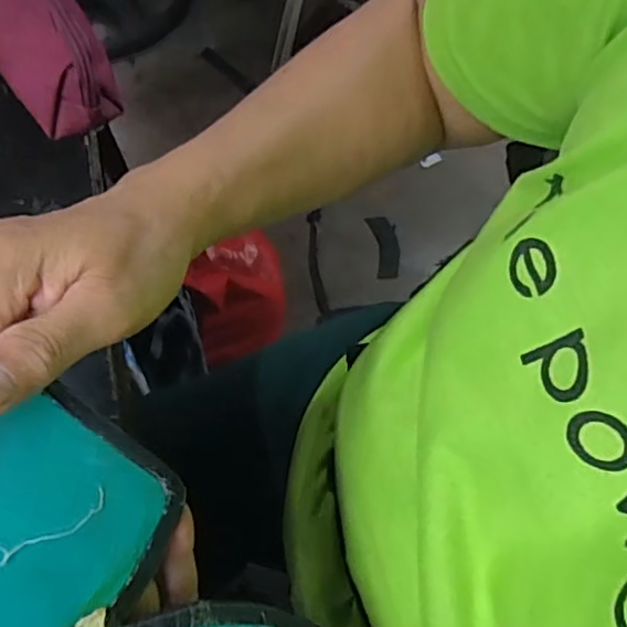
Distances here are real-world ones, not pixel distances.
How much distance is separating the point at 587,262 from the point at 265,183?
0.137 m

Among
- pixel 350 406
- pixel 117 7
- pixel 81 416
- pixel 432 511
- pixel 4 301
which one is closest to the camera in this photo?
pixel 4 301

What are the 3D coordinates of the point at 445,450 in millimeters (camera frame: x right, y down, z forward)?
(47, 52, 251)

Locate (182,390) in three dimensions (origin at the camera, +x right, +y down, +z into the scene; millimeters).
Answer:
(-135, 78, 628)

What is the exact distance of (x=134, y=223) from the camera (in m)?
0.226

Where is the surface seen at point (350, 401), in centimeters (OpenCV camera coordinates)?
(1.7, 4.8, 35.3)

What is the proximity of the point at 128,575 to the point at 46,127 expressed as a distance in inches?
12.78

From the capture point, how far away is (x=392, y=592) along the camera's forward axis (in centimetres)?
30.4

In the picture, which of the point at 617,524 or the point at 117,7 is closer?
the point at 617,524

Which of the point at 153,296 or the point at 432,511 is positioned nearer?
the point at 153,296

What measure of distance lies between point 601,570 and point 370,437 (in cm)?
12.9

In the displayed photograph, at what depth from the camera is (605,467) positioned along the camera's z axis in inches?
8.41

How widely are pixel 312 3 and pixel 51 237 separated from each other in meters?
1.334

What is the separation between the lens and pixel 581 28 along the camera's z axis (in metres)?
0.244

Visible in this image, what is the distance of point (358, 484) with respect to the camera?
0.329 metres

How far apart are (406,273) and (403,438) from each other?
3.187 ft

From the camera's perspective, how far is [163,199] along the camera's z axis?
0.247 m

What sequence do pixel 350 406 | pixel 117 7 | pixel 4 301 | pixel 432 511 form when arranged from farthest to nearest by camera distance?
1. pixel 117 7
2. pixel 350 406
3. pixel 432 511
4. pixel 4 301

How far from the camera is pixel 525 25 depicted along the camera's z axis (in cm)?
26.7

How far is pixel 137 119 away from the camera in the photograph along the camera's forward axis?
4.334ft

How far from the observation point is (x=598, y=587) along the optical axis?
215 millimetres

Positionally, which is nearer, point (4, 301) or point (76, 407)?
point (4, 301)

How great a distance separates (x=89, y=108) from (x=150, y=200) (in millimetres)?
208
